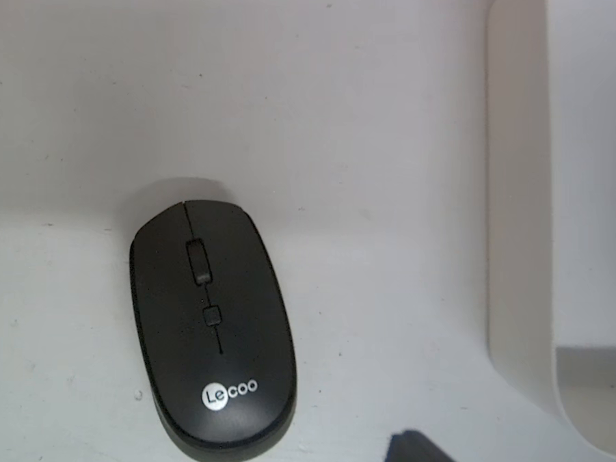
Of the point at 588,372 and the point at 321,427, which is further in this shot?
the point at 588,372

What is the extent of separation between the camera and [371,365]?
22.1 centimetres

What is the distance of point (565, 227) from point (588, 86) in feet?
0.201

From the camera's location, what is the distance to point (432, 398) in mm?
230

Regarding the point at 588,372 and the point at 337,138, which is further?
the point at 588,372

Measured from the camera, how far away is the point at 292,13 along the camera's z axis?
0.208 meters

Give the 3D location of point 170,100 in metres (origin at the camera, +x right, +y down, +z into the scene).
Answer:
(-0.060, -0.054, 0.191)

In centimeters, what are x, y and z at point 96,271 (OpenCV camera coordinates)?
(-9.0, 1.7, 18.3)

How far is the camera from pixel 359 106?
21.8 cm

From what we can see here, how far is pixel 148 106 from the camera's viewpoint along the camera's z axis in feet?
0.617

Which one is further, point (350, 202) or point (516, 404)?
point (516, 404)

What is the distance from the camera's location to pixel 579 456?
0.824 ft

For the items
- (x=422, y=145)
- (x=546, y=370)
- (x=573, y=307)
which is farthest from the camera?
(x=573, y=307)

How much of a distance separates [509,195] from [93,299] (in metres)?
0.178

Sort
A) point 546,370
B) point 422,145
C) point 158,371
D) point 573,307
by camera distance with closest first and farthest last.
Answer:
1. point 158,371
2. point 546,370
3. point 422,145
4. point 573,307

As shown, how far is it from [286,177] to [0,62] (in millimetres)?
135

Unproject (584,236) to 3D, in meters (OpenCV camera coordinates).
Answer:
(0.115, 0.000, 0.250)

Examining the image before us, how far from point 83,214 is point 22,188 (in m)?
0.028

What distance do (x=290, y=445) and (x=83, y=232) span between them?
12.4 centimetres

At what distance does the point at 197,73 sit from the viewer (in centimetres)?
19.5

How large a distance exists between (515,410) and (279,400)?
0.116 metres

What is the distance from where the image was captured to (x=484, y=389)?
0.237 m

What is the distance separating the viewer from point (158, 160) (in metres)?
0.190
